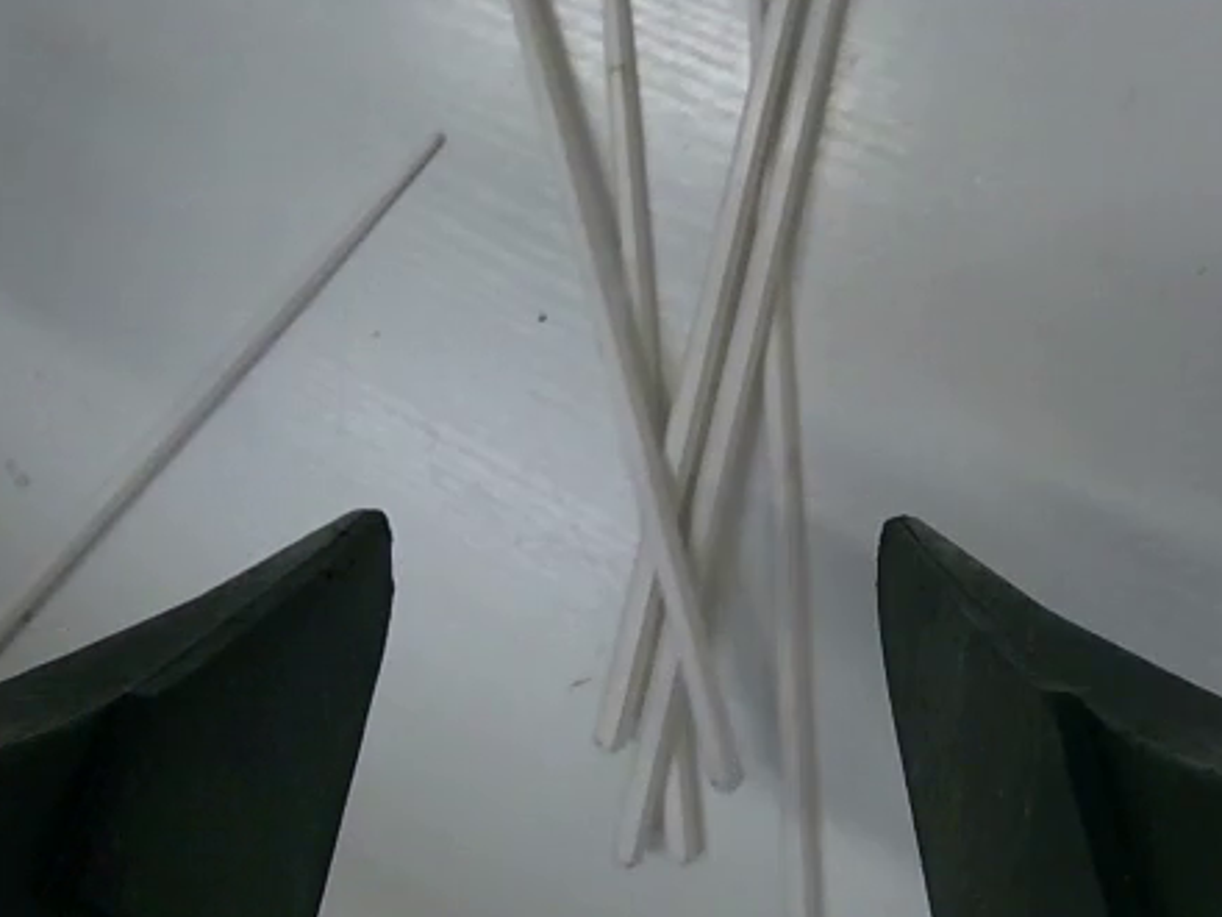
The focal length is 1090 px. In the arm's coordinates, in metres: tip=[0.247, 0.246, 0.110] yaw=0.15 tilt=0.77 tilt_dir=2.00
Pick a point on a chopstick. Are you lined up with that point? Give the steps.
Chopstick: pixel (531, 12)
Where the gripper would land if lowered straight down: (762, 430)
Error right in the picture ≈ -0.049 m
Error up in the picture ≈ 0.089 m
Picture right, in the arm's axes = (cos(yaw), sin(yaw)) = (cos(0.15), sin(0.15)) = (0.989, 0.149)
Picture up, in the arm's axes = (-sin(yaw), cos(yaw)) = (-0.149, 0.989)
Move = error right · picture right + error up · picture up = -0.049 · (0.989, 0.149) + 0.089 · (-0.149, 0.989) = (-0.062, 0.081) m
Target = tip + move = (0.247, 0.246) + (-0.062, 0.081) = (0.185, 0.327) m
Length of the move = √((-0.062)² + 0.081²) = 0.102 m
Lined up (within 0.02 m)? 0.102 ≥ 0.02, so no
